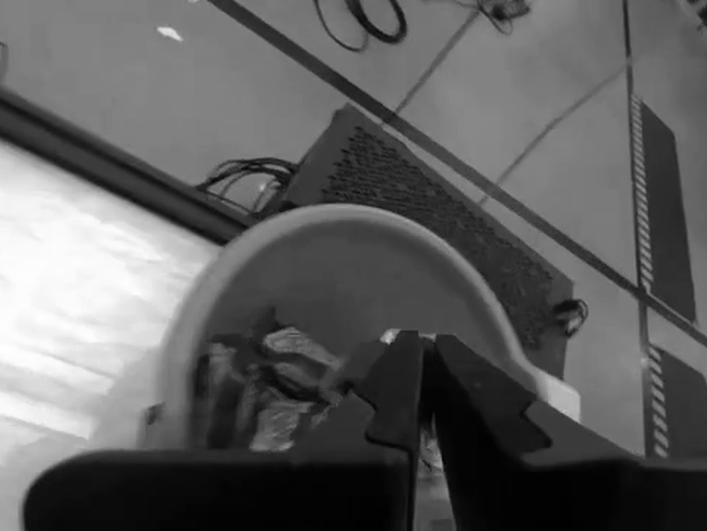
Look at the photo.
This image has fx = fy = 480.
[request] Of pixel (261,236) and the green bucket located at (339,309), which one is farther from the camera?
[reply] Looks like the green bucket located at (339,309).
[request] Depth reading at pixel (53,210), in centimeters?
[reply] About 27.6 centimeters from the camera.
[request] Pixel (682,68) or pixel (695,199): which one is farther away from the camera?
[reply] Looks like pixel (682,68).
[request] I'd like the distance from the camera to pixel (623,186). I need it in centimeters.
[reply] Looks like 236.7 centimeters.
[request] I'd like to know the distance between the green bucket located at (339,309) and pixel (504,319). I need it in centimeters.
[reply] 8.6 centimeters
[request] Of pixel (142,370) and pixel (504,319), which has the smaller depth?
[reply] Going with pixel (504,319).
